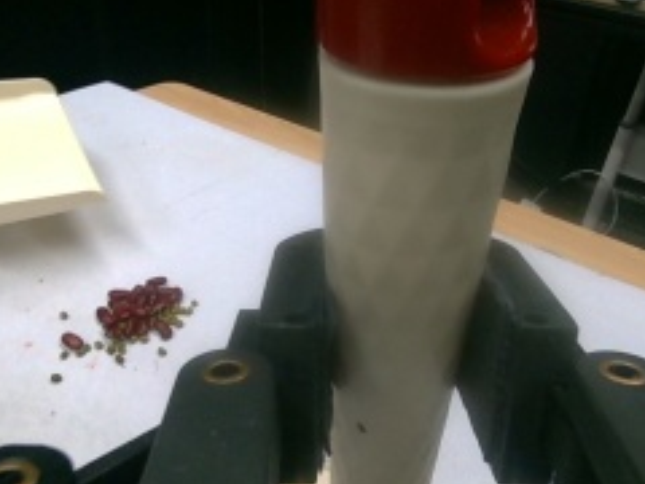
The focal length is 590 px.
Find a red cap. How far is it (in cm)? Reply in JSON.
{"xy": [425, 1], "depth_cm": 5.5}
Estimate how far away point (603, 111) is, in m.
1.610
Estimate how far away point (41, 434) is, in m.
0.294
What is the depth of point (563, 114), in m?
1.705
